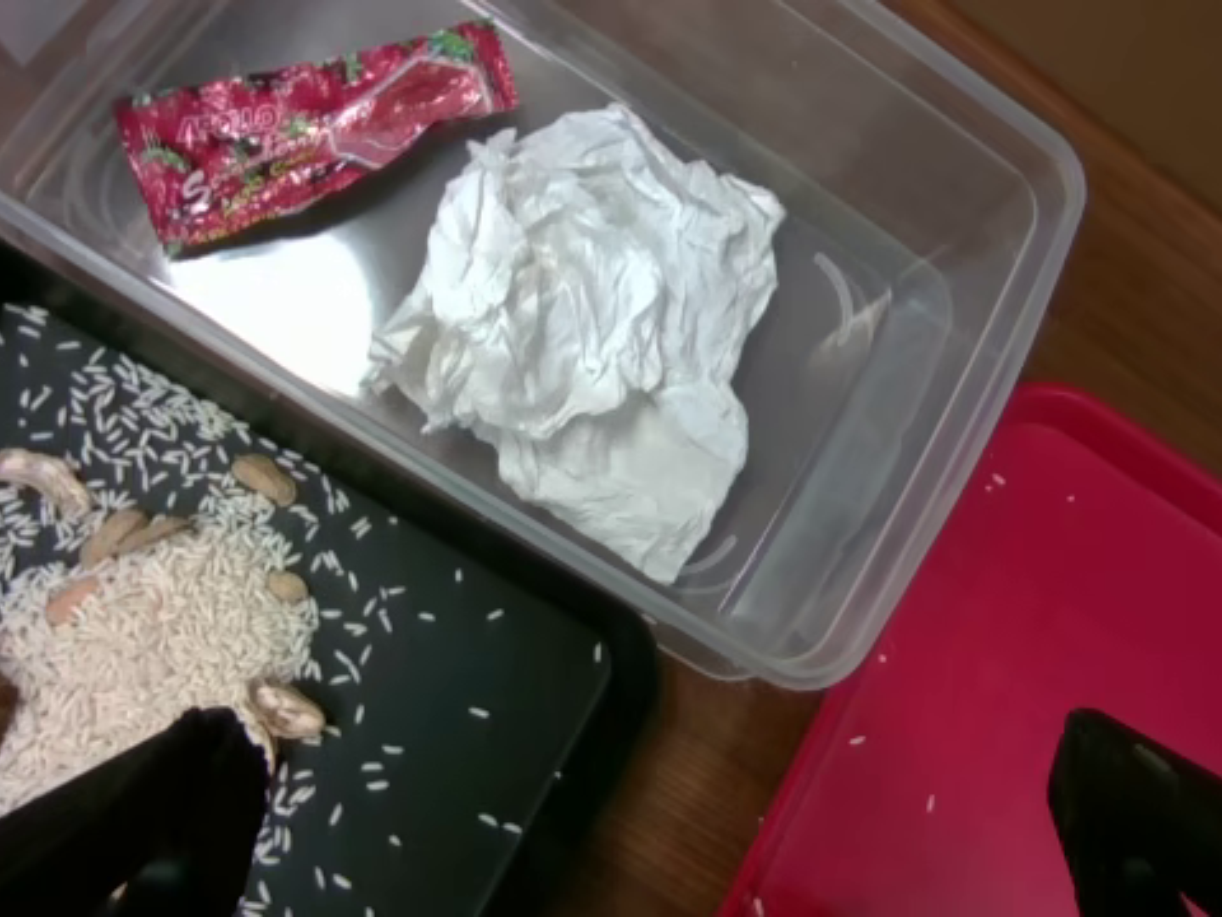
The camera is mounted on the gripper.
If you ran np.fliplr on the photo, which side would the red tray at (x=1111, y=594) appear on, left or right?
left
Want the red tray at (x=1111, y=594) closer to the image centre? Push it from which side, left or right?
right
